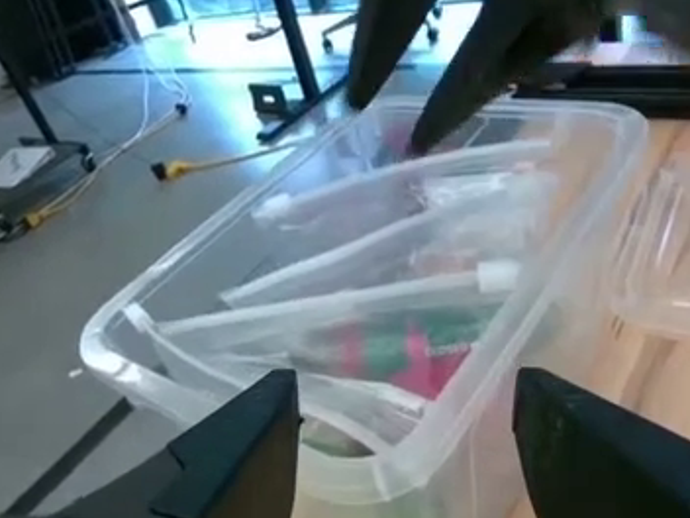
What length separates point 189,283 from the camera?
1.014 ft

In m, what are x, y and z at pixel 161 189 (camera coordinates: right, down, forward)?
(-0.839, -0.315, 2.910)

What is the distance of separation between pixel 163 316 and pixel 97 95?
14.963 feet

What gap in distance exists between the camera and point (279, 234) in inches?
13.38

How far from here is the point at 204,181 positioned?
2878mm

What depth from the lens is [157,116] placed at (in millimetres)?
3764

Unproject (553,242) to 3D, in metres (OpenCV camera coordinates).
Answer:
(0.086, -0.007, 0.264)

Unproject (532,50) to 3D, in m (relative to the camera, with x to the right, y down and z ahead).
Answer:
(0.072, -0.080, 0.248)

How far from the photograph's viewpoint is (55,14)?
4554 millimetres

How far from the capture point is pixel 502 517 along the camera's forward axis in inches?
12.83

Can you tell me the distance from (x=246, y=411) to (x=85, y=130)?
13.636 feet

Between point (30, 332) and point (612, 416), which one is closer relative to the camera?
point (612, 416)

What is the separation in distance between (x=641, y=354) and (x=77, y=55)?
517.8cm

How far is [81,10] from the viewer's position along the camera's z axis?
15.648 ft

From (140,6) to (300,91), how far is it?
2.292m

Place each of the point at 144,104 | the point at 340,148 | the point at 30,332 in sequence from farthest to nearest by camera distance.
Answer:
1. the point at 144,104
2. the point at 30,332
3. the point at 340,148

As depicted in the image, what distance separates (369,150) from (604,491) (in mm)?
314

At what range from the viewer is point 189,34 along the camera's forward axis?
5.070m

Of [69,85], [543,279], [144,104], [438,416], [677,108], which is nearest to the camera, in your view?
[438,416]

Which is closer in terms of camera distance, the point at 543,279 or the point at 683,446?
the point at 683,446

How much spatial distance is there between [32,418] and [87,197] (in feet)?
5.000

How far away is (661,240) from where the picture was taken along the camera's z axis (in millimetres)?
477

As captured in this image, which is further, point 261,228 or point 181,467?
point 261,228
